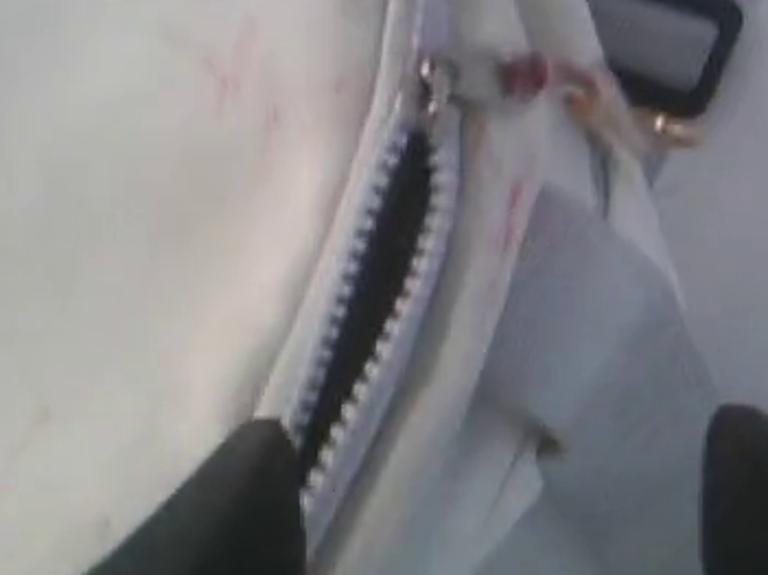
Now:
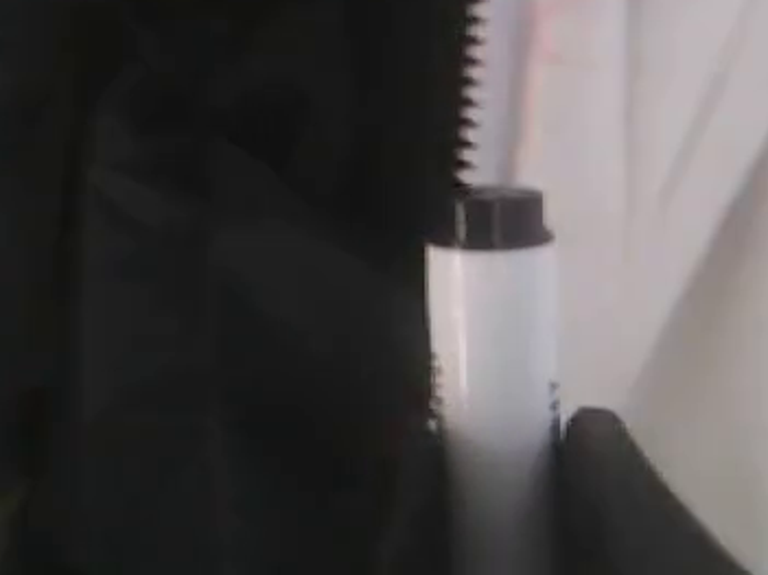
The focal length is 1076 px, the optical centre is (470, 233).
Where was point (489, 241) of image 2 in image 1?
moved
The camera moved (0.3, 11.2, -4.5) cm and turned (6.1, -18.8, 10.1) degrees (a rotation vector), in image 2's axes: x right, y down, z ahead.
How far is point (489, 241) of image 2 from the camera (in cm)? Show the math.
Same point in image 1: it moved, so can't triangulate
Depth by eye ~ 10.4 cm
